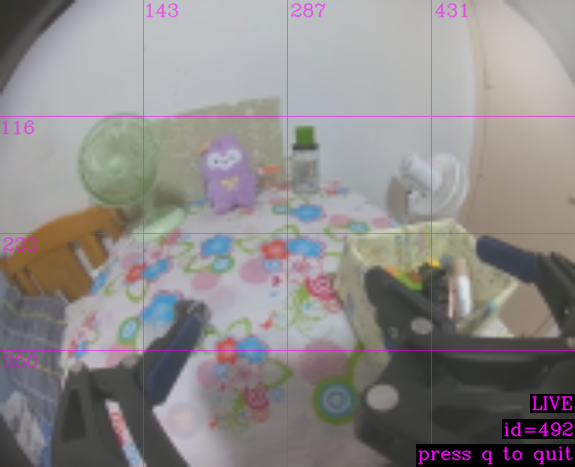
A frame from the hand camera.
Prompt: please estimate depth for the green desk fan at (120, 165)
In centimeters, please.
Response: Looking through the camera, the green desk fan at (120, 165) is about 32.5 centimeters away.

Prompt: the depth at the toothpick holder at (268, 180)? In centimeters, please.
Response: The distance from the camera to the toothpick holder at (268, 180) is 60.7 centimeters.

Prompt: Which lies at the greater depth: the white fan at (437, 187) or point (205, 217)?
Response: Of the white fan at (437, 187) and point (205, 217), the one sitting further away is the white fan at (437, 187).

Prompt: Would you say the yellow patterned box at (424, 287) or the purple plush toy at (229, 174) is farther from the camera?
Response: Seen from the camera, of the yellow patterned box at (424, 287) and the purple plush toy at (229, 174) the further one is the purple plush toy.

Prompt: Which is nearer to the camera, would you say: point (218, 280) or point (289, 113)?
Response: Of point (218, 280) and point (289, 113), the camera is closer to point (218, 280).

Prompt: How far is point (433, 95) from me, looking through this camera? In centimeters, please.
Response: The range from the camera to point (433, 95) is 63.3 centimeters.

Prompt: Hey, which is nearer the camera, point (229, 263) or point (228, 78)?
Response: In the comparison between point (229, 263) and point (228, 78), the closer to the camera is point (229, 263).

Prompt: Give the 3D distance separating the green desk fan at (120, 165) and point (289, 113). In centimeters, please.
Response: As the crow flies, the green desk fan at (120, 165) to point (289, 113) is 49.9 centimeters.

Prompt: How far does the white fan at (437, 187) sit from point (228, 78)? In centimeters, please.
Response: The distance from point (228, 78) to the white fan at (437, 187) is 78.1 centimeters.

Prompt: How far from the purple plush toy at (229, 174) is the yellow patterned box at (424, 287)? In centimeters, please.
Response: The distance separating the yellow patterned box at (424, 287) and the purple plush toy at (229, 174) is roughly 49.8 centimeters.

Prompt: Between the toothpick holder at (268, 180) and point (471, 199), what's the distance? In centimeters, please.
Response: As the crow flies, the toothpick holder at (268, 180) to point (471, 199) is 114.0 centimeters.

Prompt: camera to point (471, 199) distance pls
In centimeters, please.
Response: The distance from the camera to point (471, 199) is 91.8 centimeters.

